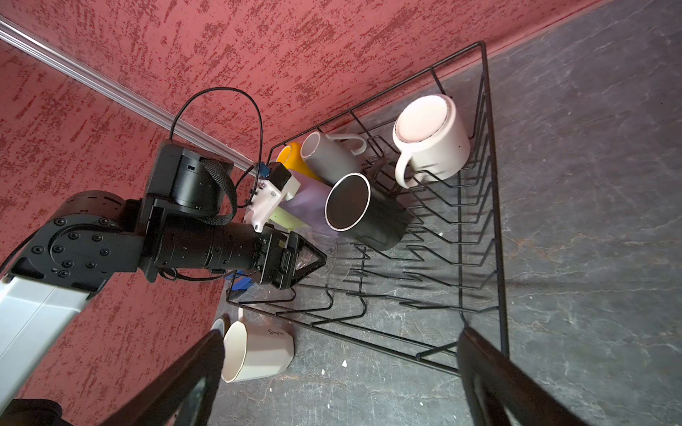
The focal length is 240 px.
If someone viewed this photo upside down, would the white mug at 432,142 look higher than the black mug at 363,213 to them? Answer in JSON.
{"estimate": "no"}
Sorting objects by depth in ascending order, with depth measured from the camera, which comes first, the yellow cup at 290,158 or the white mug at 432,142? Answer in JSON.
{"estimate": "the white mug"}
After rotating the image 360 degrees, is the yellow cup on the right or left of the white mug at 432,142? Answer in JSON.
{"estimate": "left"}
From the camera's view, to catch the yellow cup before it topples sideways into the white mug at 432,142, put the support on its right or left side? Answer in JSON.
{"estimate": "right"}
